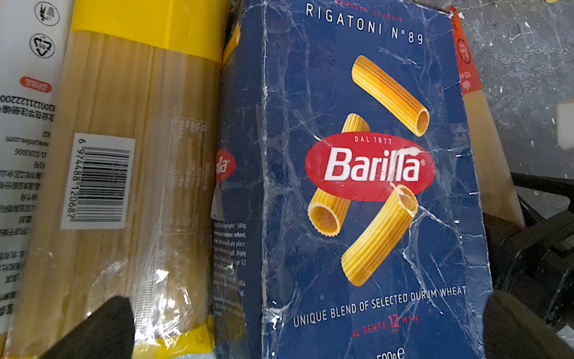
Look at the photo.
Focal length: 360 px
Question: Distance from the rigatoni box seen at (x=357, y=188) to the spot at pixel (x=47, y=192) (millimetres)? Tell me briefly.
Answer: About 142 millimetres apart.

Question: what is distance of the rigatoni box seen at (x=357, y=188) to the camera
Answer in millimetres. Tell me briefly.
Answer: Roughly 188 millimetres.

Question: How far do you reckon the yellow-ended spaghetti bag seen at (x=141, y=77) is from the spot at pixel (x=8, y=113) (millimetres)? Tell me briefly.
Answer: 54 millimetres

Question: Report the depth value at the spot at pixel (x=572, y=43). Answer in millimetres. Tell me briefly.
Answer: The spot at pixel (x=572, y=43) sits about 403 millimetres away.

Question: How far is the spot at pixel (x=296, y=13) from the spot at pixel (x=460, y=287) (millimetres)? Tell me briefly.
Answer: Estimated: 167 millimetres.

Question: From the camera, how far is the yellow-ended spaghetti bag seen at (x=141, y=77) (millimetres)? Tell me briefly.
Answer: Around 178 millimetres.

